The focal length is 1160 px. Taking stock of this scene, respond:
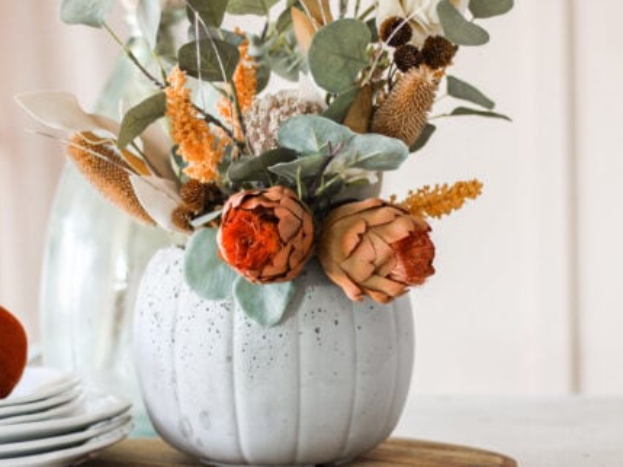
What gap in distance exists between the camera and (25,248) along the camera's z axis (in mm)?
1903

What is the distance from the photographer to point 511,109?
173 centimetres

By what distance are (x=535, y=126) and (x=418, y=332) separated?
36 cm

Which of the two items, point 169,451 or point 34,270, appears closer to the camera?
point 169,451

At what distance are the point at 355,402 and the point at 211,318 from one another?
0.10 meters

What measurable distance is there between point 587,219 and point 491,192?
0.48 ft

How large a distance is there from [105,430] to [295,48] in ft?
0.93

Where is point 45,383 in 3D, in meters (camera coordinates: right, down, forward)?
(-0.18, 0.10, 0.80)

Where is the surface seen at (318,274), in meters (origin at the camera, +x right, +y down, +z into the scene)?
(0.00, 0.03, 0.70)

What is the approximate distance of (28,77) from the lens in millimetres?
1896

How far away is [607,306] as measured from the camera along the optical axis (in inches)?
67.6

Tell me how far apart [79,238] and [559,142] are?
0.98 meters

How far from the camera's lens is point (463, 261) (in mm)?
1749

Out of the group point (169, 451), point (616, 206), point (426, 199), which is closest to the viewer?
point (426, 199)

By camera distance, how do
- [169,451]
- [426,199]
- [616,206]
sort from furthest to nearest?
1. [616,206]
2. [169,451]
3. [426,199]

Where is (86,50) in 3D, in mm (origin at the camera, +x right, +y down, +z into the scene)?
(-364, -297, 1871)

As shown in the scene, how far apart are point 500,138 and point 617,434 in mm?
881

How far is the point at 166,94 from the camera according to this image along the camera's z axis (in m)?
0.69

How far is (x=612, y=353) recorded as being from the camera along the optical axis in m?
1.72

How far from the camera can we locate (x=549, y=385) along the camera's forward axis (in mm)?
1740

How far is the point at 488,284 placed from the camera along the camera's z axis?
175cm
